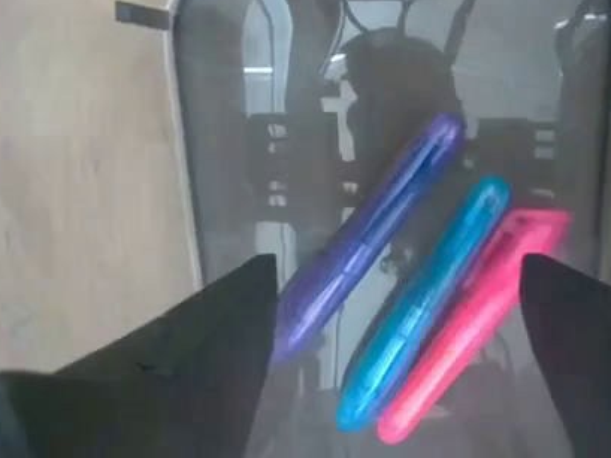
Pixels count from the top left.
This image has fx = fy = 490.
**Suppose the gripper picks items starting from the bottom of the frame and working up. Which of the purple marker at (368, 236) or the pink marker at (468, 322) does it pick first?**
the pink marker

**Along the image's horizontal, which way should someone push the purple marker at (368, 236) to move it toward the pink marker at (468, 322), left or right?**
right

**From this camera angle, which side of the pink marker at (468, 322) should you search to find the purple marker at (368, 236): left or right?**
left

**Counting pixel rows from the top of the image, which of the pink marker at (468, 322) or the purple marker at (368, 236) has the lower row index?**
the purple marker

